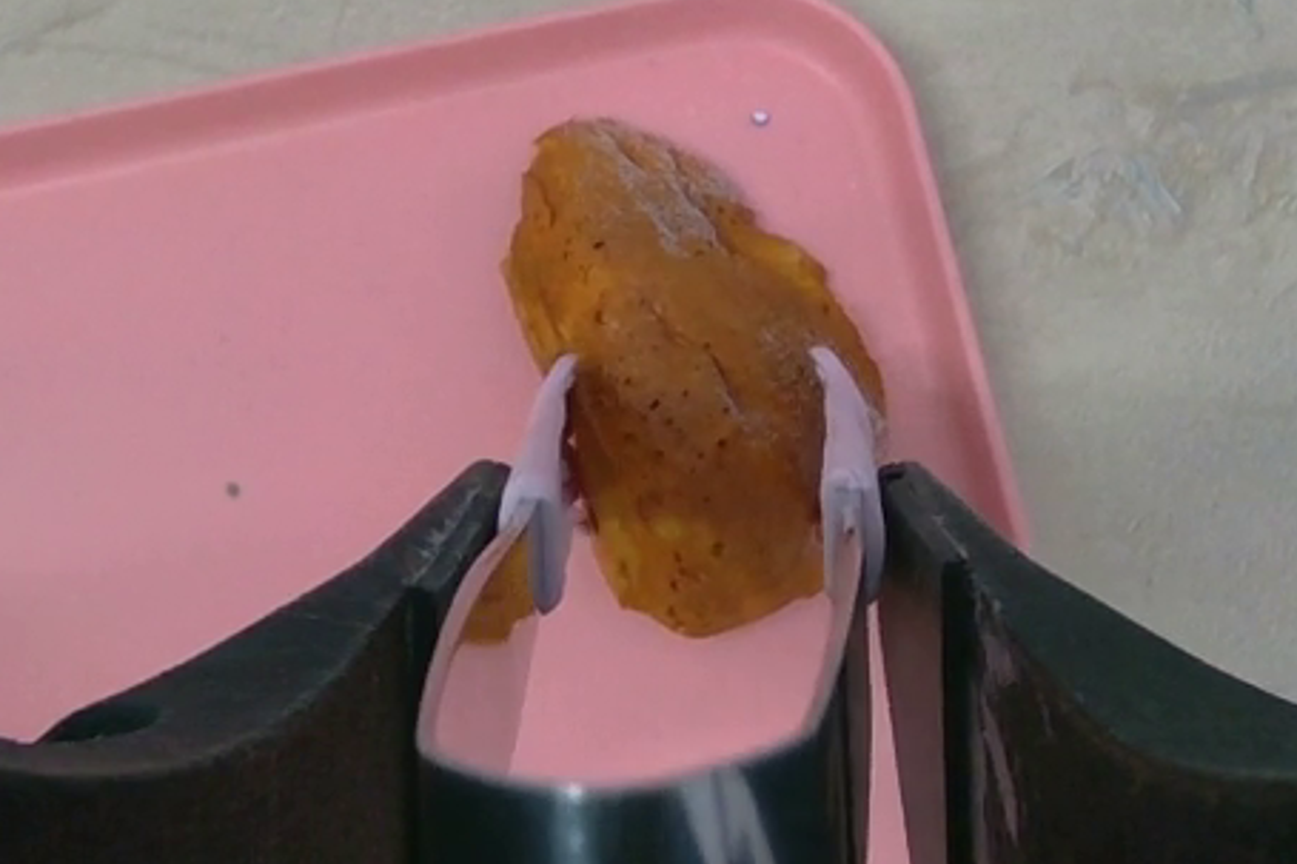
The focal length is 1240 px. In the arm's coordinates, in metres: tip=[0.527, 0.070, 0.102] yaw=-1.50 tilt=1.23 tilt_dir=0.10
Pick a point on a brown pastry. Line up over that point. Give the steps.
Brown pastry: at (691, 312)
Where the gripper would land: (708, 525)
Offset right in the image ≈ -0.003 m
Offset up in the image ≈ 0.033 m
Image right, in the arm's axes = (cos(yaw), sin(yaw)) = (cos(-1.50), sin(-1.50)) = (0.071, -0.997)
Image up, in the arm's axes = (-sin(yaw), cos(yaw)) = (0.997, 0.071)
Move = offset right × image right + offset up × image up = -0.003 × (0.071, -0.997) + 0.033 × (0.997, 0.071) = (0.033, 0.005) m
Target = tip + move = (0.527, 0.070) + (0.033, 0.005) = (0.560, 0.075) m
Distance to move = √(0.033² + 0.005²) = 0.033 m
Already lined up (within 0.02 m)? 0.033 ≥ 0.02, so no
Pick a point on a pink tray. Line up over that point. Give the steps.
Pink tray: at (155, 357)
Where the gripper would land: (708, 525)
Offset right in the image ≈ -0.109 m
Offset up in the image ≈ 0.044 m
Image right, in the arm's axes = (cos(yaw), sin(yaw)) = (cos(-1.50), sin(-1.50)) = (0.071, -0.997)
Image up, in the arm's axes = (-sin(yaw), cos(yaw)) = (0.997, 0.071)
Move = offset right × image right + offset up × image up = -0.109 × (0.071, -0.997) + 0.044 × (0.997, 0.071) = (0.036, 0.112) m
Target = tip + move = (0.527, 0.070) + (0.036, 0.112) = (0.563, 0.182) m
Distance to move = √(0.036² + 0.112²) = 0.118 m
Already lined up (within 0.02 m)? 0.118 ≥ 0.02, so no
